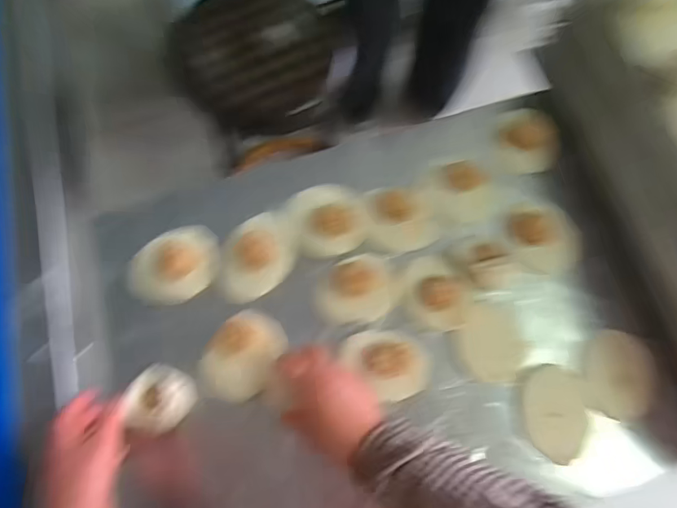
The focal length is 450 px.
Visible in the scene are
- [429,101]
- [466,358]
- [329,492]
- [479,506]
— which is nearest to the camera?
[479,506]

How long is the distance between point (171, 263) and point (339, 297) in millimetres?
201

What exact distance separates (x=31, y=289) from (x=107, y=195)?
18.0 cm

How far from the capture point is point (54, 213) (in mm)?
540

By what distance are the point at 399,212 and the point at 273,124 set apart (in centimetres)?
43.2

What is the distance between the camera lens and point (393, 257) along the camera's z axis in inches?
21.39

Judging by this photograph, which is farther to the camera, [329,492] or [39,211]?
[39,211]

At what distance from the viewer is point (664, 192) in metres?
0.49

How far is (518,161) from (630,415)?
1.084 ft

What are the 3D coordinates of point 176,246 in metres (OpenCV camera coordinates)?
(-0.190, -0.008, 0.529)

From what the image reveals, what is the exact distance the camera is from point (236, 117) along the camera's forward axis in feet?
2.81

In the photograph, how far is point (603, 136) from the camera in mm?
545

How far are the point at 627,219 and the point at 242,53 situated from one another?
2.324ft

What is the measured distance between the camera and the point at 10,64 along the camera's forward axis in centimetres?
61.8

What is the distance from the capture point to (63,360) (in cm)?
48.9

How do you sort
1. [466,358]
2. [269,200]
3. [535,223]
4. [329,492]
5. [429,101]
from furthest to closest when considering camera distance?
[429,101] → [269,200] → [535,223] → [466,358] → [329,492]

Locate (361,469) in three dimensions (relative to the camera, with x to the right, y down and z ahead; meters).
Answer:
(0.020, 0.181, 0.378)

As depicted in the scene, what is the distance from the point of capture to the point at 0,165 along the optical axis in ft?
1.80

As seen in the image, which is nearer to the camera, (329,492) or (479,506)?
(479,506)

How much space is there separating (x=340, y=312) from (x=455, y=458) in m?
0.22

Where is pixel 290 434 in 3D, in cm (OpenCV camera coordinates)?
(-4.9, 18.8, 46.6)

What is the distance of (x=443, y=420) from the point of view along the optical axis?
495mm

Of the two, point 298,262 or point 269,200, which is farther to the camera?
point 269,200
